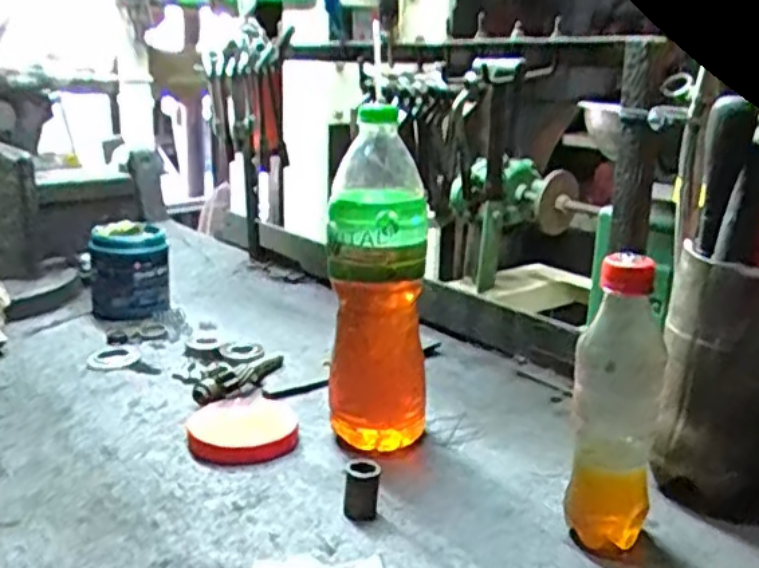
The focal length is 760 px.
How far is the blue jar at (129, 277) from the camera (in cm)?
91.2
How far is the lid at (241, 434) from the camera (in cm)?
62.6
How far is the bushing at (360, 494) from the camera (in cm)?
51.9
